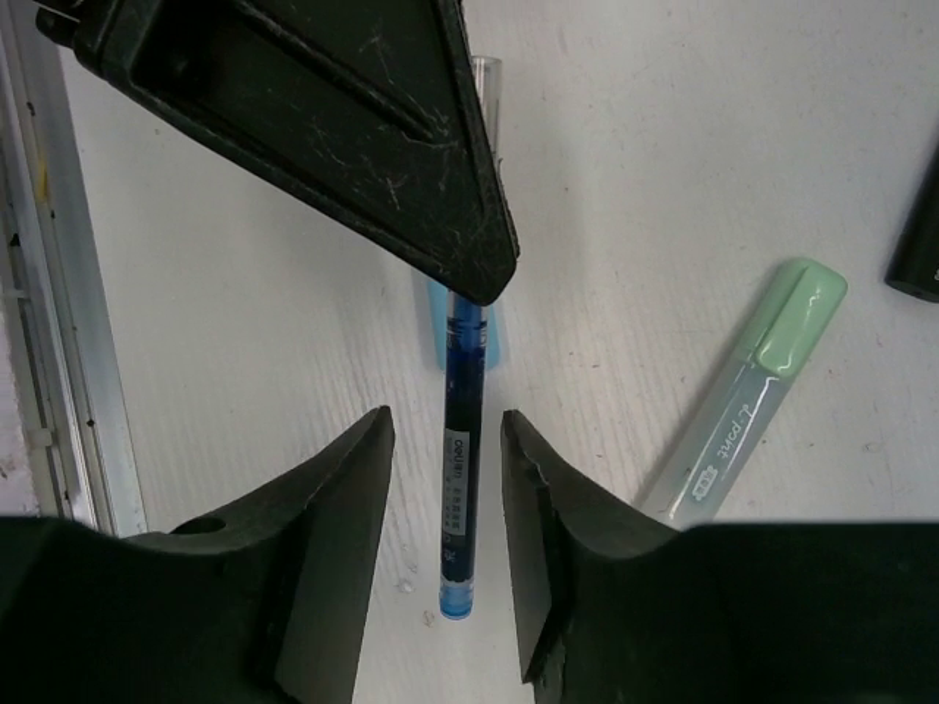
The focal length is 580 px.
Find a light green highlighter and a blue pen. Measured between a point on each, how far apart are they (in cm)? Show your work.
Light green highlighter: at (797, 308), depth ≈ 20.2 cm
Blue pen: at (467, 330), depth ≈ 13.7 cm
Gap across the image ≈ 11.7 cm
Depth gap = 20.2 - 13.7 = 6.5 cm
Distance = √(gap across the image² + depth gap²) = √(11.7² + 6.5²) = 13.4 cm
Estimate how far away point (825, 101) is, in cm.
22.1
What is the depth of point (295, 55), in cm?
10.5
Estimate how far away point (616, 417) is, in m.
0.222
